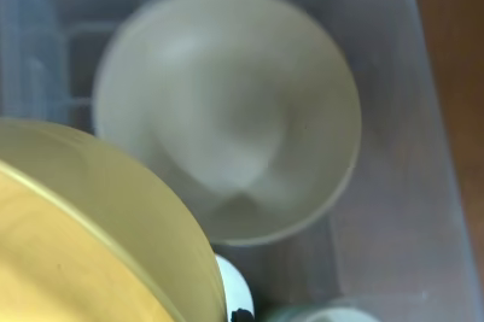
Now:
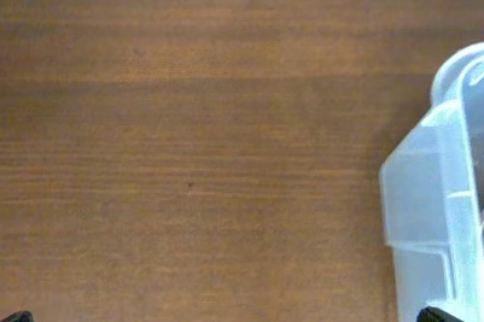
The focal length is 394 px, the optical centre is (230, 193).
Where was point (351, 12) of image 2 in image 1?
out of view
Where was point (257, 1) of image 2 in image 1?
out of view
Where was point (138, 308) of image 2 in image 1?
out of view
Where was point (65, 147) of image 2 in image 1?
out of view
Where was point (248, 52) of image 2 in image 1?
out of view
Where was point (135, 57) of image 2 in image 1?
out of view
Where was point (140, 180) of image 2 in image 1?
out of view
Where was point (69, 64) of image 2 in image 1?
out of view
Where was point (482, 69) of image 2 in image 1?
out of view
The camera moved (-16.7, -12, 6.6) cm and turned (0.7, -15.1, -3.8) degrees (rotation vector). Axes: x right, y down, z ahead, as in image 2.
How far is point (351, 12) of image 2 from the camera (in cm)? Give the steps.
In image 1: out of view, so can't triangulate
Depth ≈ 34.5 cm
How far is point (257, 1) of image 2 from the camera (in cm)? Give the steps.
In image 1: out of view, so can't triangulate
Depth ≈ 35.0 cm
